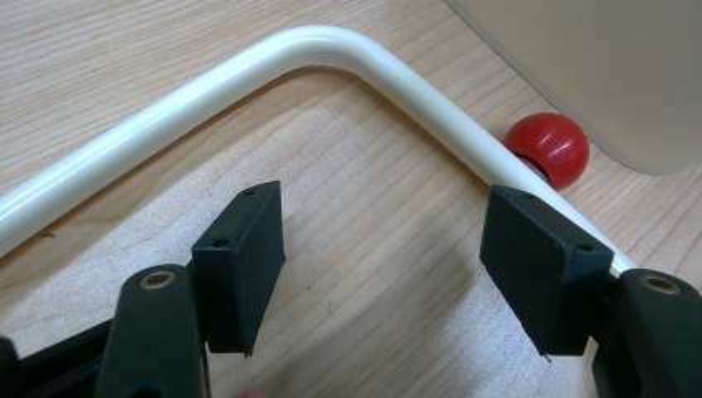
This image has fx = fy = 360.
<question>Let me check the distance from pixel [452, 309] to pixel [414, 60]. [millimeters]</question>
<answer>91</answer>
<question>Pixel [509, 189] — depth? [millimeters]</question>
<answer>86</answer>
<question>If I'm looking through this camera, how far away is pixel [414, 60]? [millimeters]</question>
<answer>136</answer>
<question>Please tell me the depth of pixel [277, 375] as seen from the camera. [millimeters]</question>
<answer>95</answer>
